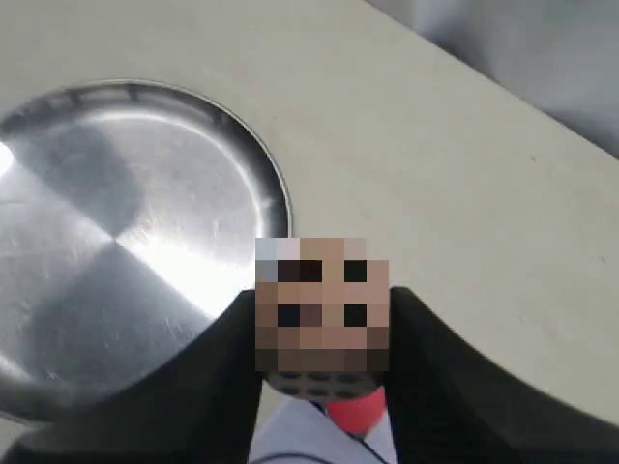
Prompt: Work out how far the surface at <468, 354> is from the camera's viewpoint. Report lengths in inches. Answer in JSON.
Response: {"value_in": 3.2}

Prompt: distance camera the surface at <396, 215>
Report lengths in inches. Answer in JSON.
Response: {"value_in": 14.7}

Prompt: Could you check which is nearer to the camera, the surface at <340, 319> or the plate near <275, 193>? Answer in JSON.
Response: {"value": "surface at <340, 319>"}

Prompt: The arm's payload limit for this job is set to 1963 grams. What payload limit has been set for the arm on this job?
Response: The payload limit is 1963 grams.

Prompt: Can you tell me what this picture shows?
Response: A dark gripper reaches over a pale surface beside a shiny round dish, with a pixelated patch between its fingers and something red and whitish below.

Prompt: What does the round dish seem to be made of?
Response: It seems to be made of shiny metal, perhaps stainless steel.

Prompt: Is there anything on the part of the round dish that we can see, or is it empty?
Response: It looks empty

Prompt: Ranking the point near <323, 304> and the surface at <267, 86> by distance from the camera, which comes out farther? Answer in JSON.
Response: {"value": "surface at <267, 86>"}

